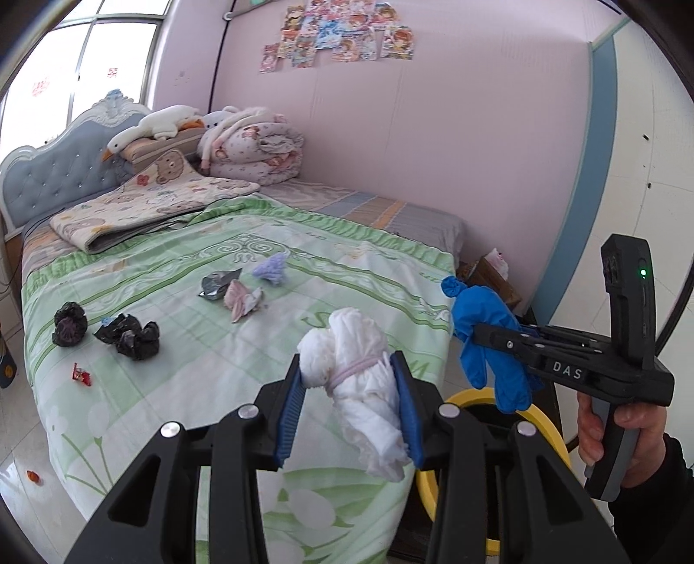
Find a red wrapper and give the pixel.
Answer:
(81, 374)

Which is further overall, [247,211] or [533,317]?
[533,317]

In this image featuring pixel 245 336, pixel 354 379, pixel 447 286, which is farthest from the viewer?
pixel 245 336

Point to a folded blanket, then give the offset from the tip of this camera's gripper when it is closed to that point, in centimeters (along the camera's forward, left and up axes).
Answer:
(148, 204), offset (71.4, 84.1, 41.9)

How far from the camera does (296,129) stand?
155.2 cm

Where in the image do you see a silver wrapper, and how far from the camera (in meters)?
[219, 282], 0.444 meters

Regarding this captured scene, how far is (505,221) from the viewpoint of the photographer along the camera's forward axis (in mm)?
1390

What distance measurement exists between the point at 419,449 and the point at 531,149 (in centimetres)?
175.5

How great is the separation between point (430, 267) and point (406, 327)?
1.080 ft

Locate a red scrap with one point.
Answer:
[34,477]

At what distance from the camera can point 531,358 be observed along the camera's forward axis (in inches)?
5.72

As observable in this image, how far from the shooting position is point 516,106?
1.04m

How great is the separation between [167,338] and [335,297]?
318mm

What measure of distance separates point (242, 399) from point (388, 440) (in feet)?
0.84

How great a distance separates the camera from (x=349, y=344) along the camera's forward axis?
0.349ft

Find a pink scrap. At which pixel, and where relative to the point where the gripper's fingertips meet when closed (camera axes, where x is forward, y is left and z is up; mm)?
[241, 300], offset (300, 181, 27)

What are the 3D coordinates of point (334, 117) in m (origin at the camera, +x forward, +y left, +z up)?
(1.533, 0.089, 1.222)

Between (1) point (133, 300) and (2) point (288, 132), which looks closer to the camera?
(1) point (133, 300)

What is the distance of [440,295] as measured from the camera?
626mm

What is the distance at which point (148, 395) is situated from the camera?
0.25m

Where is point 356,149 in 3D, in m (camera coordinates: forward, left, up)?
(1.594, -0.058, 0.977)

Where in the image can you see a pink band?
(351, 369)

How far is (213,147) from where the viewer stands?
1.30 m
